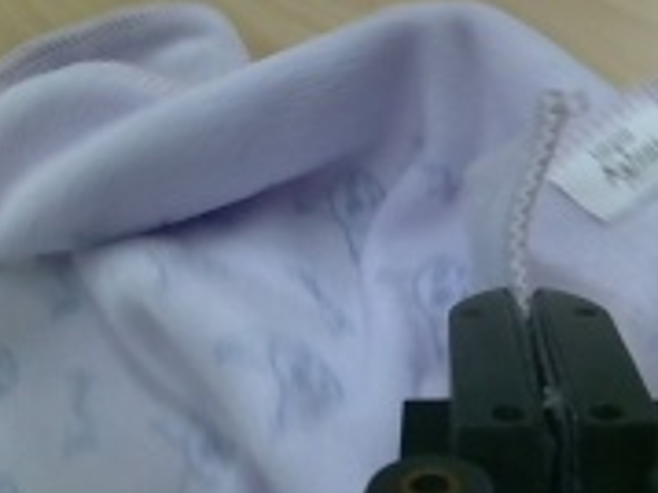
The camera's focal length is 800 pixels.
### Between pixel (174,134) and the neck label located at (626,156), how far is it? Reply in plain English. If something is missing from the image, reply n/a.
That's roughly 116 mm.

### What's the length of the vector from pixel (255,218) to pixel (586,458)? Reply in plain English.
Best guess: 167 mm.

